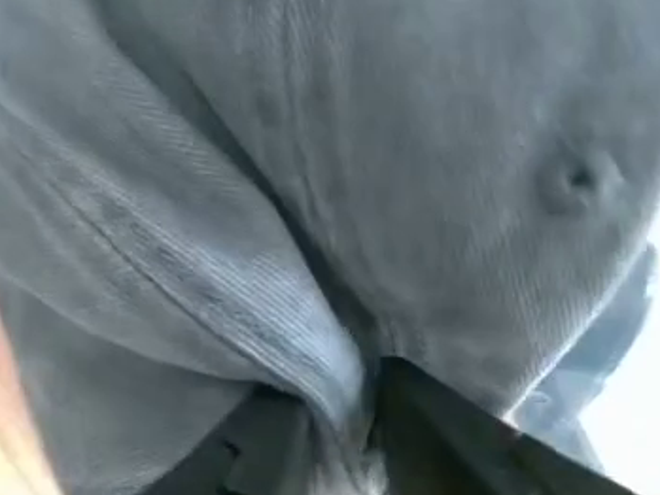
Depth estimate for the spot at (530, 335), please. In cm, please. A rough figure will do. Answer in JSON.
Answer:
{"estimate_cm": 11}
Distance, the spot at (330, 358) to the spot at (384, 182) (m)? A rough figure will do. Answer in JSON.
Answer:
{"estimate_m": 0.03}
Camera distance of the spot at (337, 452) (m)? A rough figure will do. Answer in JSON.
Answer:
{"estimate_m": 0.10}
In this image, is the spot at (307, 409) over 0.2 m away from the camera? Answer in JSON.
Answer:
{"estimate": false}
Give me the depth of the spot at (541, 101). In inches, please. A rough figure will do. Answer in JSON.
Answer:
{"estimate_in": 4}
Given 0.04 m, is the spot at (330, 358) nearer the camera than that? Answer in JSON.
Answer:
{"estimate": false}
